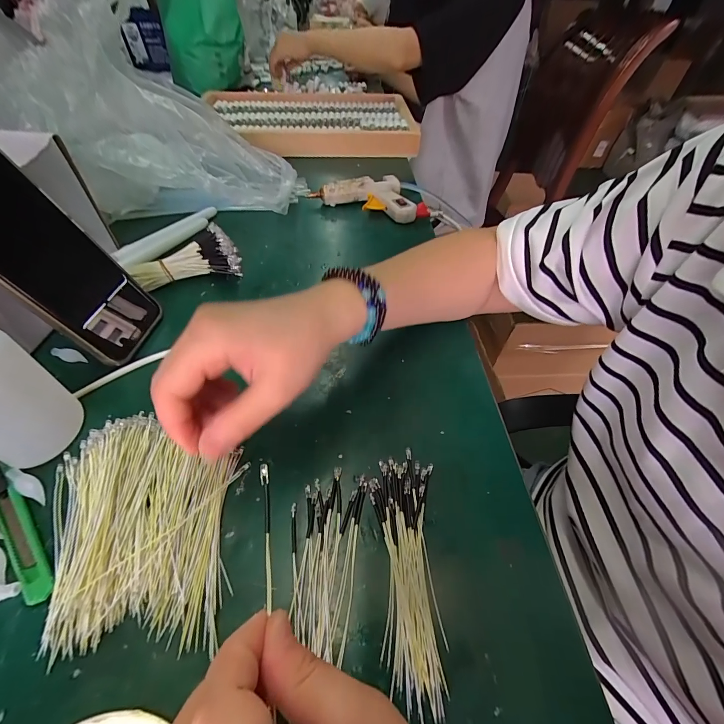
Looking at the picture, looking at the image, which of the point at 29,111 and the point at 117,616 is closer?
the point at 117,616

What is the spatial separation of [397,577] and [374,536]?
0.025 meters

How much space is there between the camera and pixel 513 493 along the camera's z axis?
25.2 centimetres

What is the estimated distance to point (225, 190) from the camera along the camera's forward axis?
0.395 metres

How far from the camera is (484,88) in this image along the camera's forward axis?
0.773 metres

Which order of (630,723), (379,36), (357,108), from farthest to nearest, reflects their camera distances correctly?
(357,108)
(379,36)
(630,723)

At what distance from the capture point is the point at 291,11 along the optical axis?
1628mm

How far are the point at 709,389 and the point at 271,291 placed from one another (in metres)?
0.350

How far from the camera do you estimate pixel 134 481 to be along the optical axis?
0.212 meters

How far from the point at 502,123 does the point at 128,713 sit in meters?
1.221

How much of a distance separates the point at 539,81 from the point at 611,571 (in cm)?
123.1

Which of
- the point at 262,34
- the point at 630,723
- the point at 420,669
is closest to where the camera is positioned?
the point at 420,669

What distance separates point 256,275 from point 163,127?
218mm

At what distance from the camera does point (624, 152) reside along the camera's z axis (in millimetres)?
2115

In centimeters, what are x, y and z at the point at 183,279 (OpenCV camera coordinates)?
(-19.4, -9.0, 36.4)

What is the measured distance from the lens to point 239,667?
10.6 centimetres

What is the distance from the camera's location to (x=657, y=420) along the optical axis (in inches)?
8.28

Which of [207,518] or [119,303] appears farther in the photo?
[119,303]

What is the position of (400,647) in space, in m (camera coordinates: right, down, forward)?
(0.019, 0.144, 0.169)

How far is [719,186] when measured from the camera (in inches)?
6.91

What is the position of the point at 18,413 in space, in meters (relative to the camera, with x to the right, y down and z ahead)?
(-0.211, 0.032, 0.205)

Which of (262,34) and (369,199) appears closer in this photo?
(369,199)

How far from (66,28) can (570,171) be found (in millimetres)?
1080
